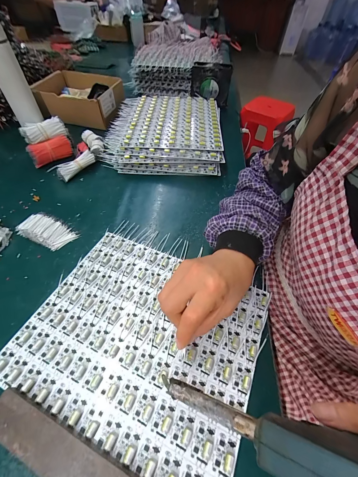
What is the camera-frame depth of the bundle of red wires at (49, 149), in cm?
52.2
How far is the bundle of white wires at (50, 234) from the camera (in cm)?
38.6
